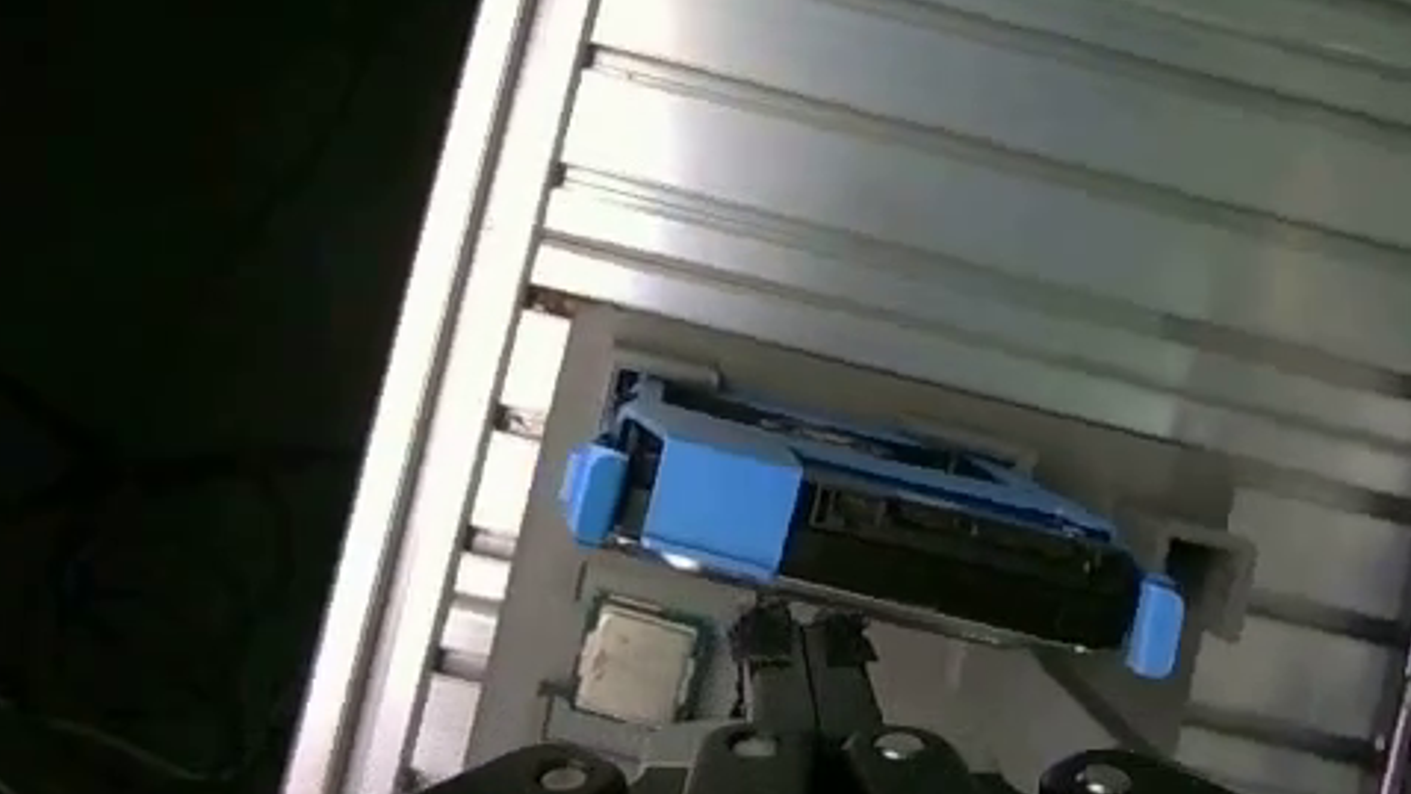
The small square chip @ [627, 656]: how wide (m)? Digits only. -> 0.034
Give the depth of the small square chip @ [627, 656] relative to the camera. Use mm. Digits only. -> 347
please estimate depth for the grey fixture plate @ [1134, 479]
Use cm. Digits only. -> 36.8
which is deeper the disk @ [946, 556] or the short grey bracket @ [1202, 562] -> short grey bracket
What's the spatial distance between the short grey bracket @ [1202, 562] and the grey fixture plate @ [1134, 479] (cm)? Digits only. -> 3.4
